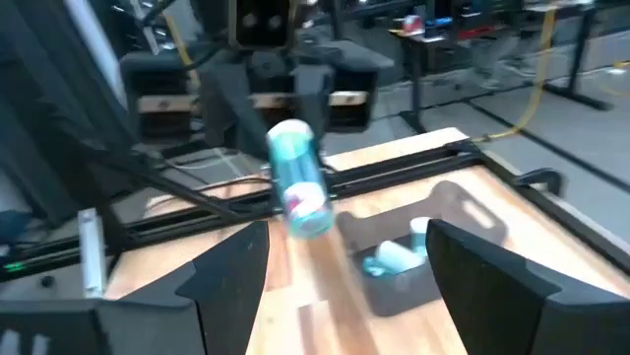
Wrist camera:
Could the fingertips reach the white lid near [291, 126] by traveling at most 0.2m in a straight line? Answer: yes
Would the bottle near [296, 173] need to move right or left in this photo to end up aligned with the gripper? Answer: right
